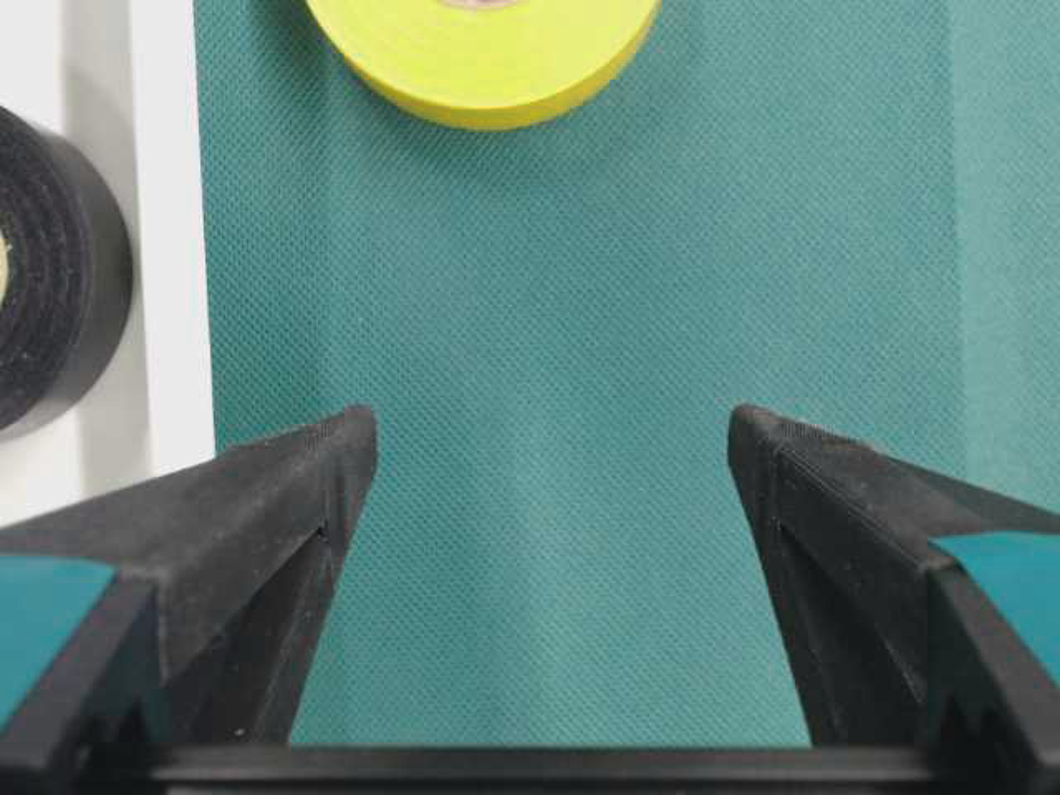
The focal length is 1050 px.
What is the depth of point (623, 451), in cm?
21.7
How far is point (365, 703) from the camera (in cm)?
21.8
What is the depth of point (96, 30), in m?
0.213
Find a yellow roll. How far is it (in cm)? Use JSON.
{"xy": [476, 65], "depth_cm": 19.9}
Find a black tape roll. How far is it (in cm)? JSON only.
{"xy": [68, 282], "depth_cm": 19.4}
